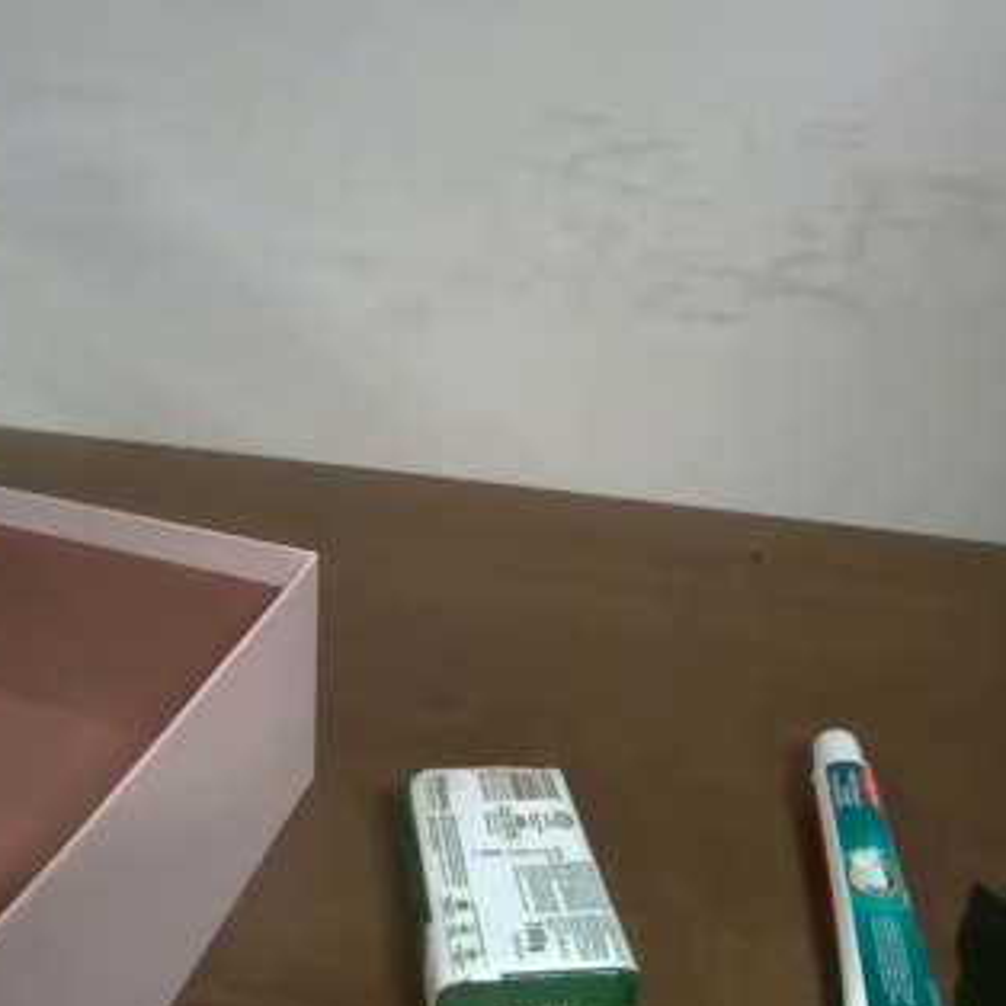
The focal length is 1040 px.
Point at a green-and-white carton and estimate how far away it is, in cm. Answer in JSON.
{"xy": [527, 949], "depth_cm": 28.1}
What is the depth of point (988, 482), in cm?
59.2
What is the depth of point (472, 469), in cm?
63.5
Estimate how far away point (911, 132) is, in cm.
51.5
